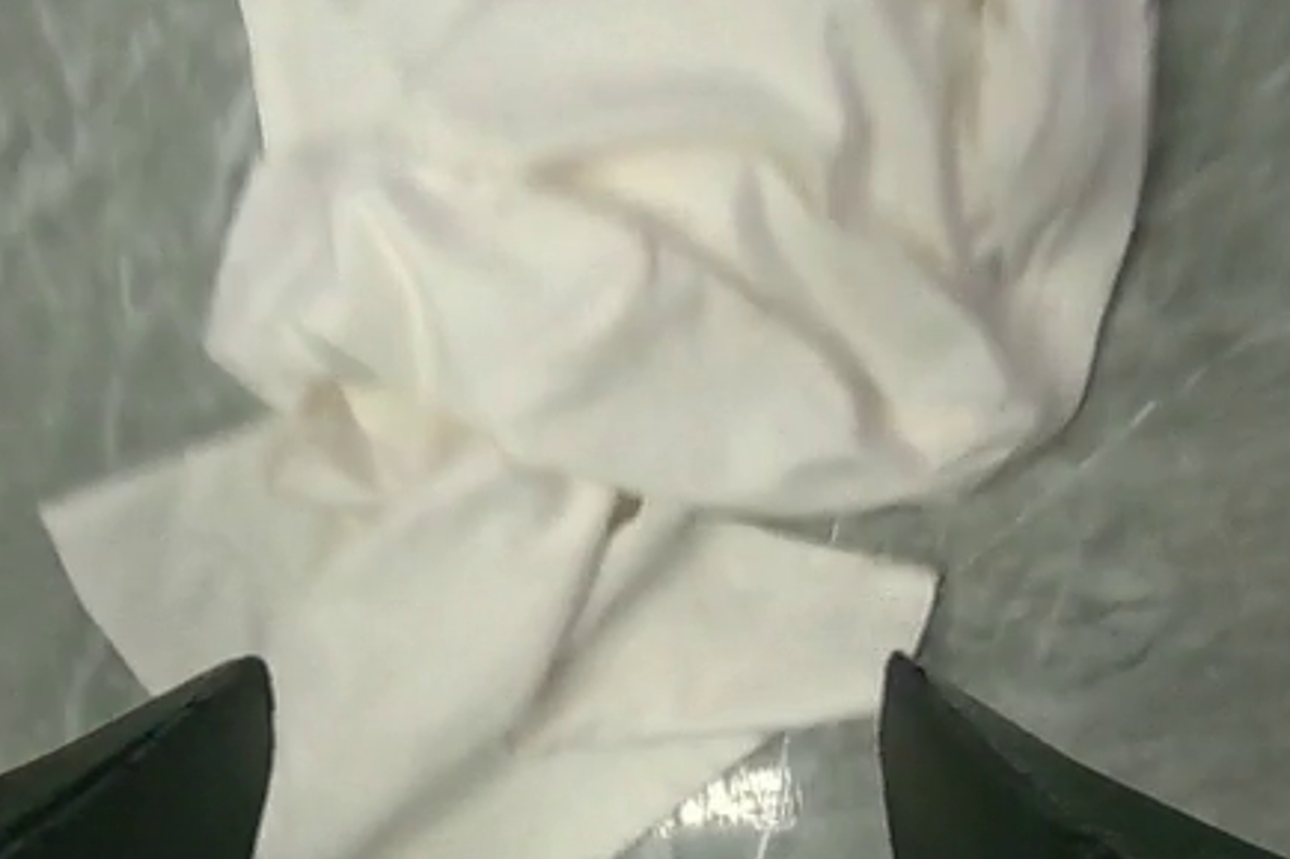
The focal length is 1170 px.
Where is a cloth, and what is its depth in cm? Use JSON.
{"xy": [691, 197], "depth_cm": 33.7}
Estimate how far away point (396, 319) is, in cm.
36.0
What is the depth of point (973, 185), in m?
0.34
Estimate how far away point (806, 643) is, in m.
0.40
